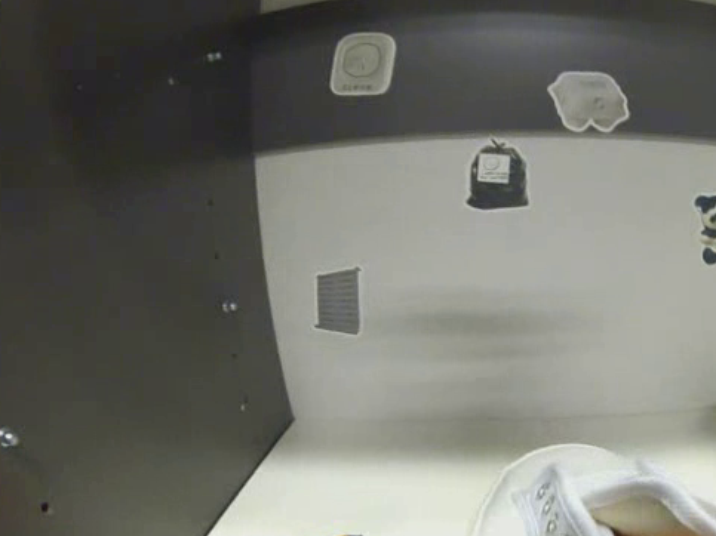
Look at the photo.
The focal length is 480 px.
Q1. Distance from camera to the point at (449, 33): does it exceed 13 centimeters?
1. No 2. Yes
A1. 2

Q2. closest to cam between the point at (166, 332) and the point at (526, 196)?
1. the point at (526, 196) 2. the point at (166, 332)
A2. 2

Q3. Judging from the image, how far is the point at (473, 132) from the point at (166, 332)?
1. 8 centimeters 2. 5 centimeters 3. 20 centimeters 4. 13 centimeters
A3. 3

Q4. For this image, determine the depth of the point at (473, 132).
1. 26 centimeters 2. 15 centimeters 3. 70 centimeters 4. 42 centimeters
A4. 1

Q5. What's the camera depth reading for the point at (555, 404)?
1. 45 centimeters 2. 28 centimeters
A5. 2

